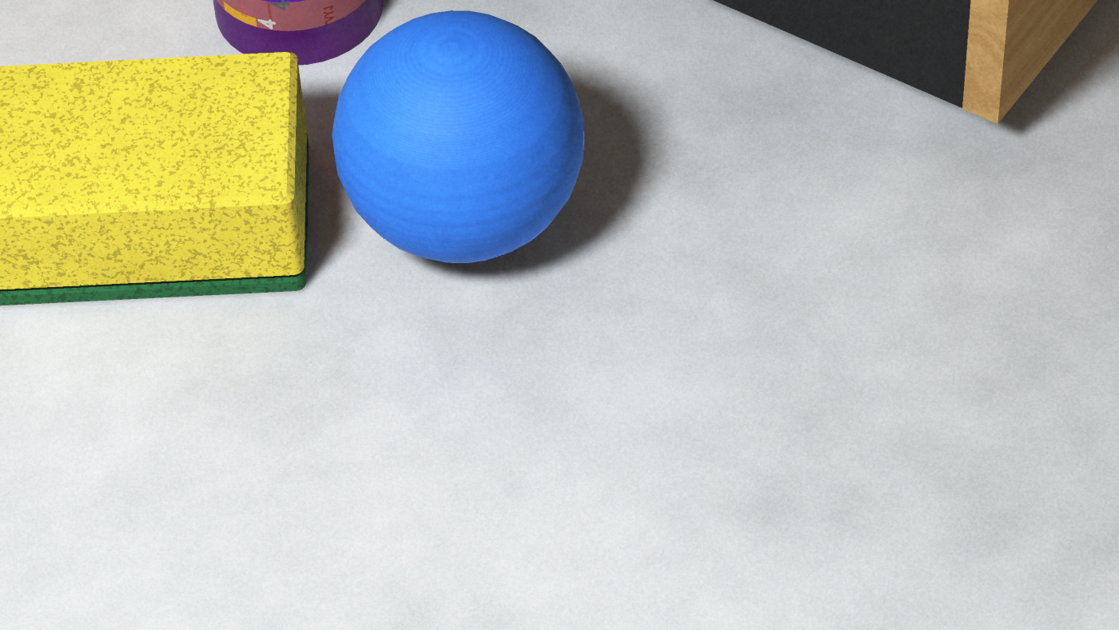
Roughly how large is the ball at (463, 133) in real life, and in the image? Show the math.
True size ≈ 7.1 cm
Edges: (347, 192), (571, 80)
Size in pixels = √((571 - 347)² + (192 - 80)²) = 250 px
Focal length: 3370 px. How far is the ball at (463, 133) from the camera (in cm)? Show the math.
Depth = focal length × true size / size in pixels = 3370 × 7.1 / 250 = 95.7 cm
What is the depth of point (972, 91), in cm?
99.5
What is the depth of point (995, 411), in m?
0.94
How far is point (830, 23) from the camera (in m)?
1.01
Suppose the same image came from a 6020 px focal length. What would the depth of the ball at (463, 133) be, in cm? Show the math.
Depth = focal length × true size / size in pixels = 6020 × 7.1 / 250 = 171.0 cm
